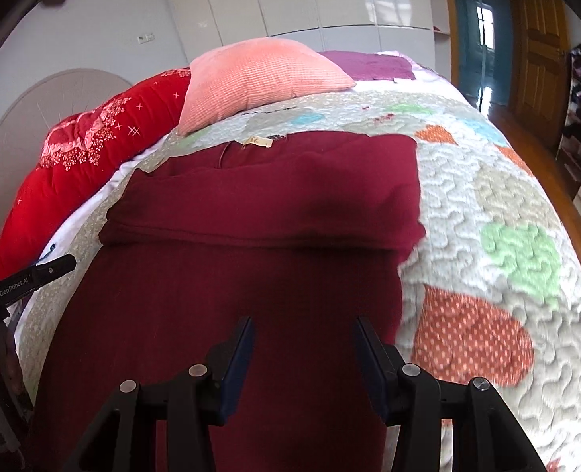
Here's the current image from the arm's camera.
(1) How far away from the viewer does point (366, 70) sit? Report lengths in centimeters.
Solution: 58.7 centimeters
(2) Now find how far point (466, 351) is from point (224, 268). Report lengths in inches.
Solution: 7.2 inches
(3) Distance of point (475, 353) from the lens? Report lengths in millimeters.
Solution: 105 millimeters
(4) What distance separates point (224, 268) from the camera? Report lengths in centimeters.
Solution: 18.9 centimeters
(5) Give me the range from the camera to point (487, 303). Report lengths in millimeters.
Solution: 123 millimeters
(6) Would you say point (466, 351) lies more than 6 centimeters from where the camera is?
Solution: yes
